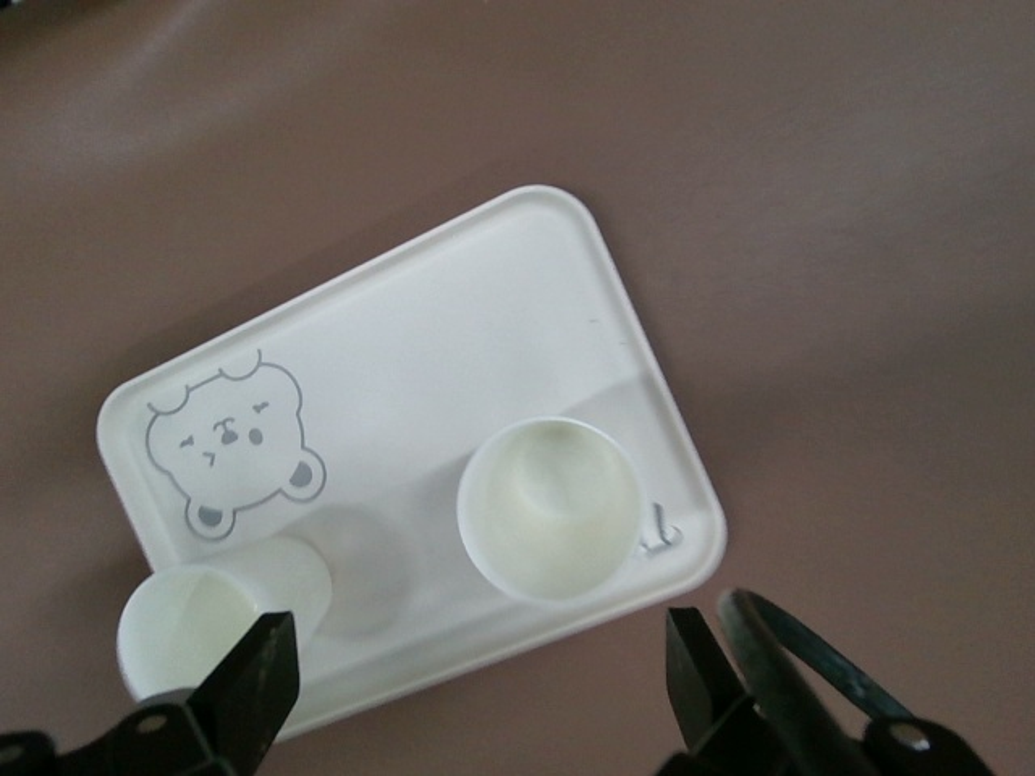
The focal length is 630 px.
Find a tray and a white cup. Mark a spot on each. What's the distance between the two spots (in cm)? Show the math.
Tray: pixel (364, 388), depth ≈ 34.0 cm
White cup: pixel (191, 610), depth ≈ 28.3 cm
Gap across the image ≈ 12.1 cm
Depth gap = 34.0 - 28.3 = 5.7 cm
Total distance = √(gap across the image² + depth gap²) = √(12.1² + 5.7²) = 13.4 cm
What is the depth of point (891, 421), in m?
0.308
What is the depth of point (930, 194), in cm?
29.9
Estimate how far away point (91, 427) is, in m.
0.368
